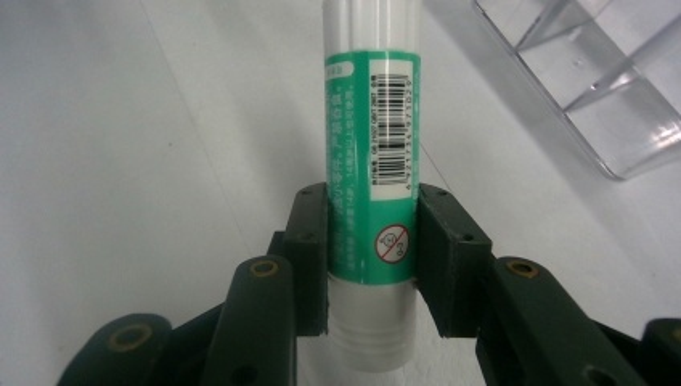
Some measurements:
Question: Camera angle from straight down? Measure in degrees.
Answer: 18°

